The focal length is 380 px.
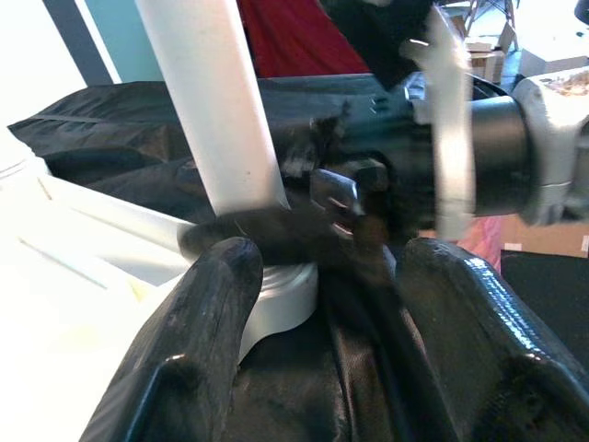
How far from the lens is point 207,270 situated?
0.077 m

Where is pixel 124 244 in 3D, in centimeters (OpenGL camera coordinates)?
(-11.8, -1.6, -25.6)

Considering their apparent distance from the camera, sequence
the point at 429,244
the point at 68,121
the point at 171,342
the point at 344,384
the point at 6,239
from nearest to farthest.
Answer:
1. the point at 171,342
2. the point at 429,244
3. the point at 344,384
4. the point at 6,239
5. the point at 68,121

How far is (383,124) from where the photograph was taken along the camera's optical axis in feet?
0.467

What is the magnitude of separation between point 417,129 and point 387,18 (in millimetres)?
38

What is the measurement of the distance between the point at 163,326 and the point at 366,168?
0.096 metres

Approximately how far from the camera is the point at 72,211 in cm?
29.6

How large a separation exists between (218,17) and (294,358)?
0.155m

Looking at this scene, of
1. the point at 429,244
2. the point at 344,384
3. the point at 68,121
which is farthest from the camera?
the point at 68,121

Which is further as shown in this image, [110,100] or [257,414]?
[110,100]

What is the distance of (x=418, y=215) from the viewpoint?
0.140 metres

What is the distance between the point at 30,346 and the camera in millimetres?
205

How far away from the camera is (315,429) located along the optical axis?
0.531 ft

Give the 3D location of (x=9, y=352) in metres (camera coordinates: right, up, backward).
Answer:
(-0.158, -0.073, -0.205)

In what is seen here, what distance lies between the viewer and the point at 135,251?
0.816 feet

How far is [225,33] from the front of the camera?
0.464ft

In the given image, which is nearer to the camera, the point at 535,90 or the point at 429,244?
the point at 429,244

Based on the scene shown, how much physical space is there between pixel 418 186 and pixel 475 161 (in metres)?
0.022

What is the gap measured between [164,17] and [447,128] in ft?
0.359

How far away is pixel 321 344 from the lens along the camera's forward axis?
189 mm

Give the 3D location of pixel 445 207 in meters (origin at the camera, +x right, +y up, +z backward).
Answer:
(0.053, 0.005, -0.132)

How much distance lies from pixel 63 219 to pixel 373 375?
257 mm
